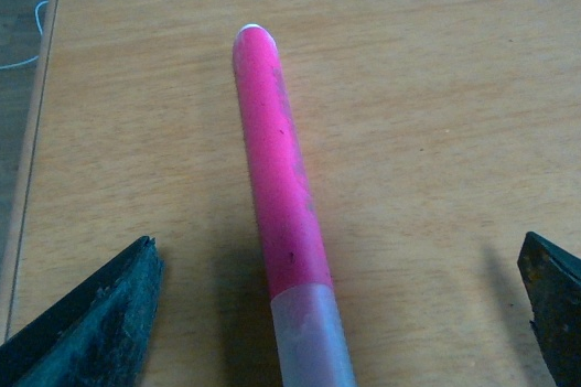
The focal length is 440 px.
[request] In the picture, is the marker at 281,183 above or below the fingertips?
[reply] above
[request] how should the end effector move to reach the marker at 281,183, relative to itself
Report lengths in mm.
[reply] left by 11 mm / up by 6 mm / forward by 23 mm
